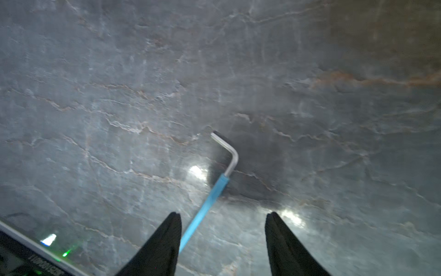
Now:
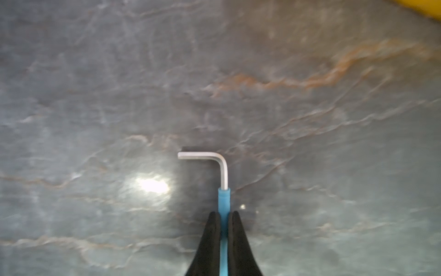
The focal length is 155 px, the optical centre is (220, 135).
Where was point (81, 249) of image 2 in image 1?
[189, 191]
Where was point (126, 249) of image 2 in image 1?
[220, 199]
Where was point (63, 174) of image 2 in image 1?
[186, 135]
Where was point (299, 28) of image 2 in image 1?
[406, 30]
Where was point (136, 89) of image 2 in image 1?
[247, 79]
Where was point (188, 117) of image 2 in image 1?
[285, 104]
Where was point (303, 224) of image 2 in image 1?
[381, 216]
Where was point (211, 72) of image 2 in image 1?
[311, 68]
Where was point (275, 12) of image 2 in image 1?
[382, 16]
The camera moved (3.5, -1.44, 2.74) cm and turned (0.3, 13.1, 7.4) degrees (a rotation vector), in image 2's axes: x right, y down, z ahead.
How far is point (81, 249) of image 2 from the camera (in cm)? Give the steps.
Same point in image 1: (189, 191)
Lens distortion: small, but non-square pixels can throw off triangulation
Depth ~ 9.2 cm
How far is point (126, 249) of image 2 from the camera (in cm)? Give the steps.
Same point in image 1: (220, 199)
Lens distortion: small, but non-square pixels can throw off triangulation
Depth ~ 9.4 cm
